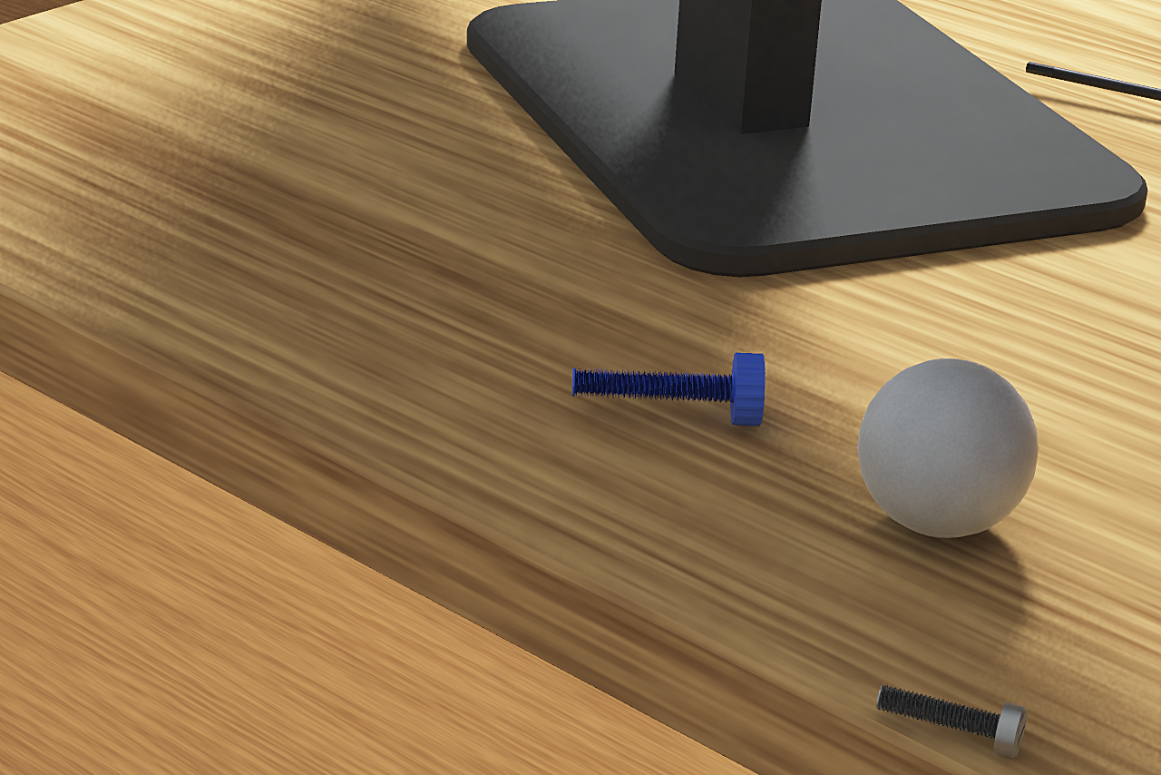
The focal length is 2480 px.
In this image, the depth of the bolt at pixel (x=960, y=717) is roughly 537 mm.
The camera depth at the ball at pixel (x=948, y=447) is 588 mm.
The spot at (x=801, y=362) lies at roughly 694 mm from the camera.
The spot at (x=307, y=576) is at a depth of 1921 mm.
